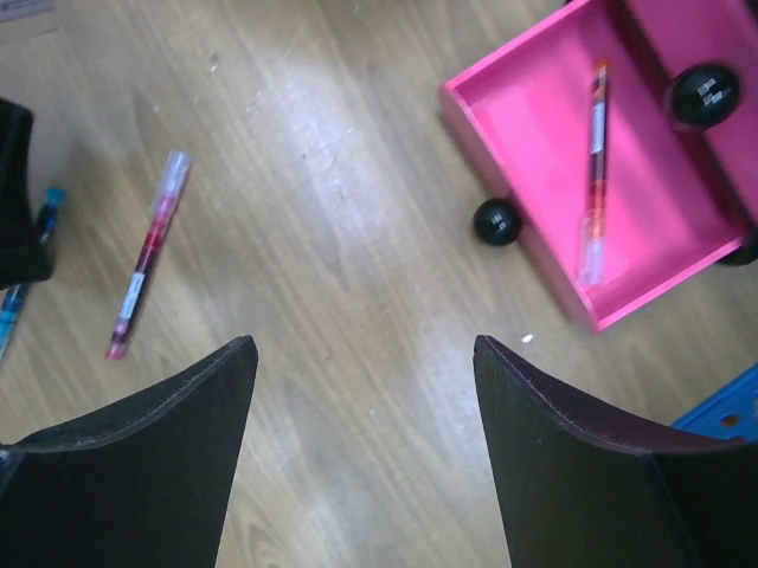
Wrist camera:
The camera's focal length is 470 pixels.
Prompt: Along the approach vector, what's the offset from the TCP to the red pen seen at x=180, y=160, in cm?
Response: 17.6

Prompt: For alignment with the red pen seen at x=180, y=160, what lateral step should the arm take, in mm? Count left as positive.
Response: +123

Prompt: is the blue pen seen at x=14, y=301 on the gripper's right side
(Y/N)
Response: N

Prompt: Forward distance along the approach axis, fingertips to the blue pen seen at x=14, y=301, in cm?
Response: 10.8

